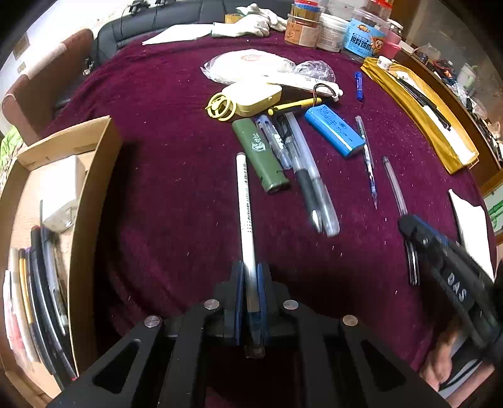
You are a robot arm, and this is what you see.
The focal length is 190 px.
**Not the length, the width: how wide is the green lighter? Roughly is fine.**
roughly 22 mm

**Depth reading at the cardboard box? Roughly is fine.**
roughly 108 mm

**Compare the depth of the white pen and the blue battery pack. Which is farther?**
the blue battery pack

